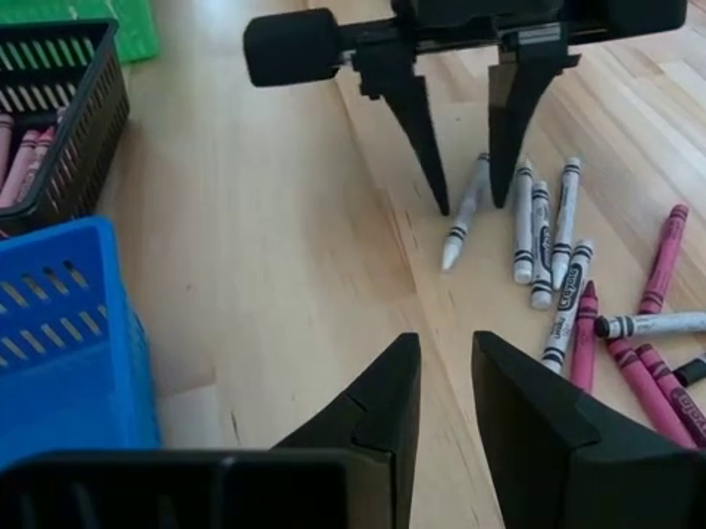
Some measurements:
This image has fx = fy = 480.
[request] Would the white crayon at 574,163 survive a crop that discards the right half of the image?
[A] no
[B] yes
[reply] A
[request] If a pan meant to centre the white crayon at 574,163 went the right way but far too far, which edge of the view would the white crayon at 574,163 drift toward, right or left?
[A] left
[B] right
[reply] A
